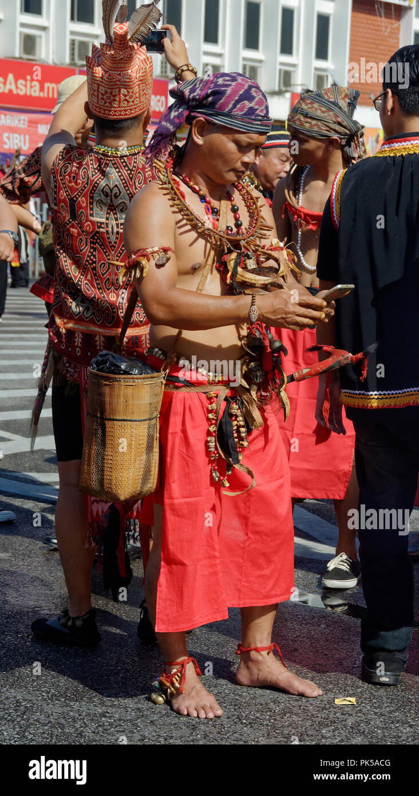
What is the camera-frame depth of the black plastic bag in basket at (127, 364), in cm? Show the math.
Opposite edges: (92, 359), (153, 373)
Physical size across the line of sight ≈ 19.8 cm
Size in pixels = √((153 - 92)² + (373 - 359)²) = 63 px
Focal length ≈ 930 px
Distance = focal length × physical size / size in pixels = 930 × 19.8 / 63 = 292.3 cm
